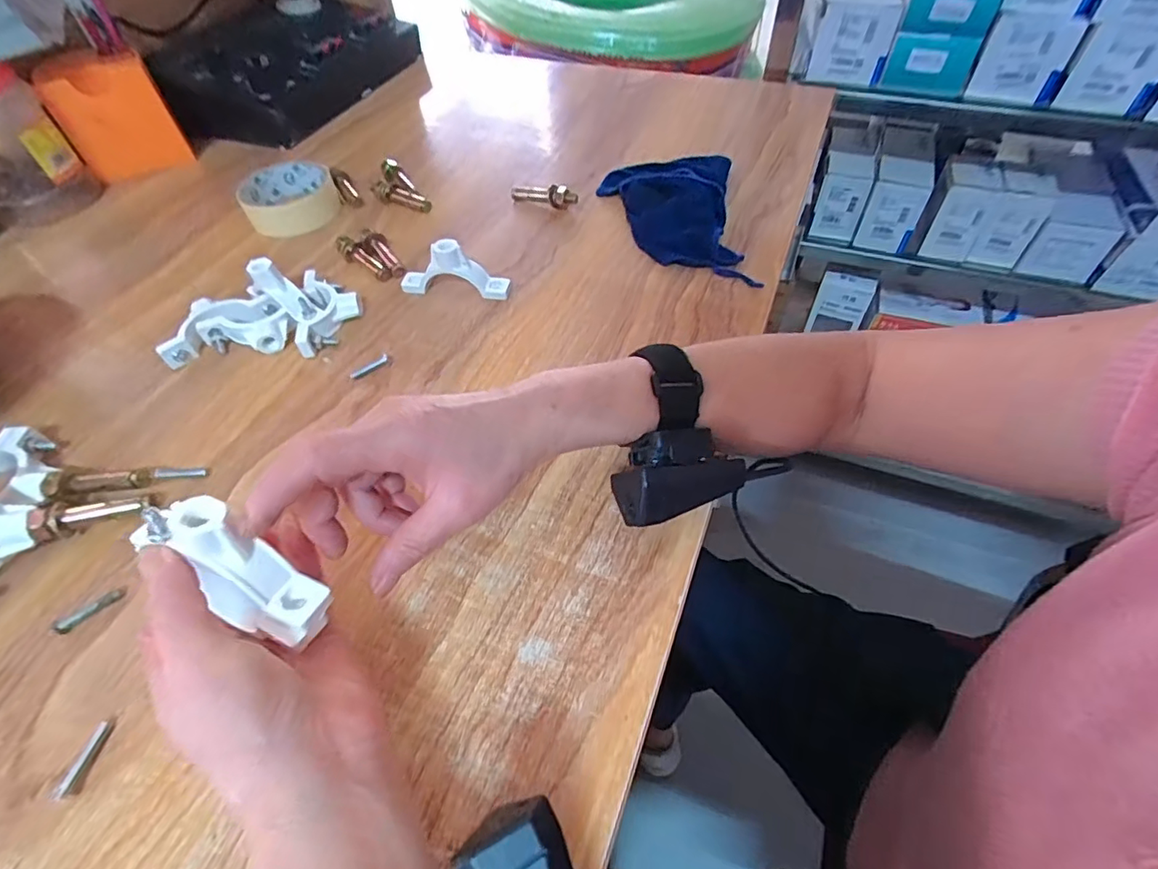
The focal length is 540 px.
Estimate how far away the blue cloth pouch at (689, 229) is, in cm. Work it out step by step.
Edge pixels: (599, 185), (763, 286)
True size: about 17.0 cm
Apparent size = sqrt((763 - 599)^2 + (286 - 185)^2) = 193 px
Distance from the camera = focal length * true size / apparent size = 540 * 17.0 / 193 = 47.6 cm
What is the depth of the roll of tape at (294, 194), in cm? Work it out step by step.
Edge pixels: (236, 198), (340, 198)
True size: about 10.2 cm
Apparent size = 340 - 236 = 104 px
Distance from the camera = focal length * true size / apparent size = 540 * 10.2 / 104 = 53.0 cm
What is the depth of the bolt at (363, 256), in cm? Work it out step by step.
Edge pixels: (335, 241), (392, 276)
True size: about 5.7 cm
Apparent size = sqrt((392 - 335)^2 + (276 - 241)^2) = 67 px
Distance from the camera = focal length * true size / apparent size = 540 * 5.7 / 67 = 45.9 cm
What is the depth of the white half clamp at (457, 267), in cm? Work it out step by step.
Edge pixels: (401, 280), (510, 288)
True size: about 8.7 cm
Apparent size = sqrt((510 - 401)^2 + (288 - 280)^2) = 109 px
Distance from the camera = focal length * true size / apparent size = 540 * 8.7 / 109 = 43.1 cm
